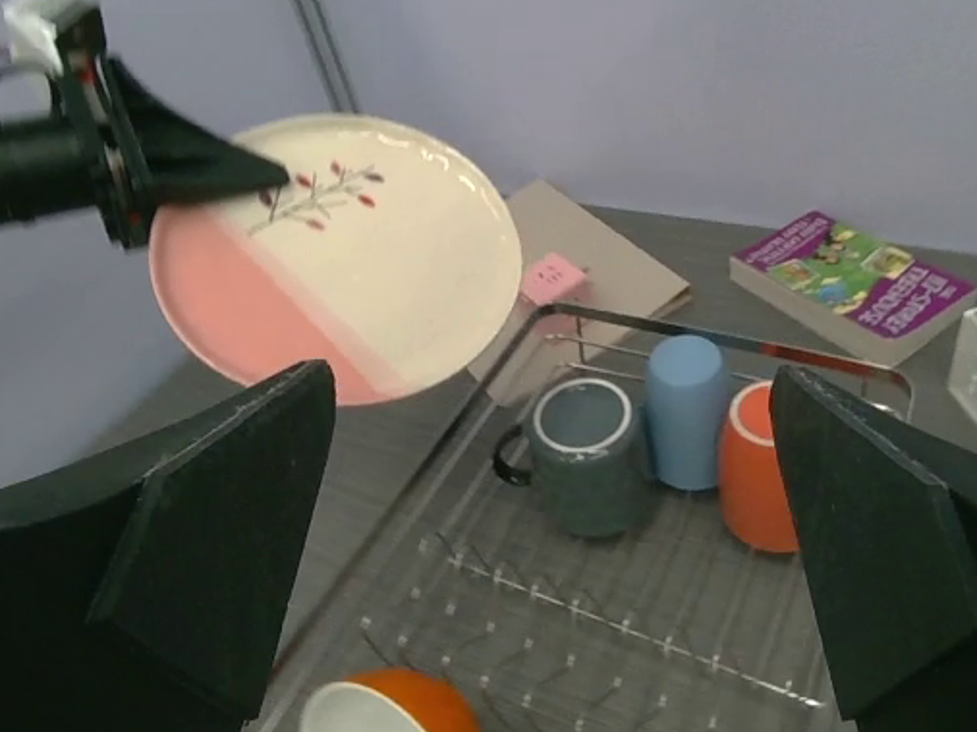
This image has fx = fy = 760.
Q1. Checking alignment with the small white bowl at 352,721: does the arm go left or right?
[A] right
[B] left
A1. [B]

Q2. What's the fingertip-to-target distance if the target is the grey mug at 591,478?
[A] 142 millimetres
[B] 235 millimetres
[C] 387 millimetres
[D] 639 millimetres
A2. [C]

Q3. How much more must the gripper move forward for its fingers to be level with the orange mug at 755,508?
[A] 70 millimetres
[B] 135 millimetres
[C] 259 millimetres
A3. [B]

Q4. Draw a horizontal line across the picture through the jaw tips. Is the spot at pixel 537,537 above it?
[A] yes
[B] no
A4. [B]

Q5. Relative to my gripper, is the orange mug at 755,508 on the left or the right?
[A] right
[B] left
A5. [A]

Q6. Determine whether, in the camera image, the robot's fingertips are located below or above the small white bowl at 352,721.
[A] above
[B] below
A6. [A]

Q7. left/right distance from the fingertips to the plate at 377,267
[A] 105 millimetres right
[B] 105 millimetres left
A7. [B]

